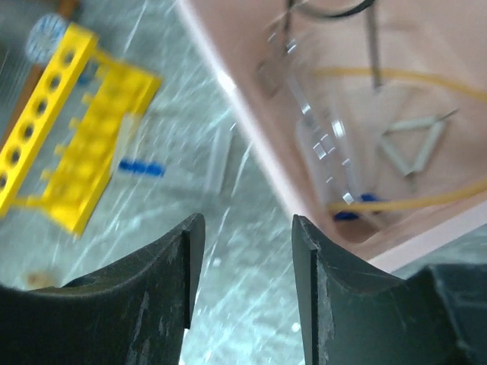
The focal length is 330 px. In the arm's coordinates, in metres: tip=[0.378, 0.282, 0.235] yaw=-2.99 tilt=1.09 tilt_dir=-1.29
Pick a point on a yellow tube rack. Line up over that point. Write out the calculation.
Yellow tube rack: at (68, 201)
Spot straight below the gripper: (307, 237)
Error right in the image ≈ -0.310 m
Error up in the image ≈ 0.049 m
Image right, in the arm's axes = (cos(yaw), sin(yaw)) = (cos(-2.99), sin(-2.99)) = (-0.989, -0.151)
Image up, in the arm's axes = (-sin(yaw), cos(yaw)) = (0.151, -0.989)
Move = error right × image right + error up × image up = -0.310 × (-0.989, -0.151) + 0.049 × (0.151, -0.989) = (0.314, -0.002) m
Target = tip + move = (0.378, 0.282) + (0.314, -0.002) = (0.692, 0.280) m
Length of the move = √(0.314² + (-0.002)²) = 0.314 m
Lined up already (within 0.02 m)? 0.314 ≥ 0.02, so no
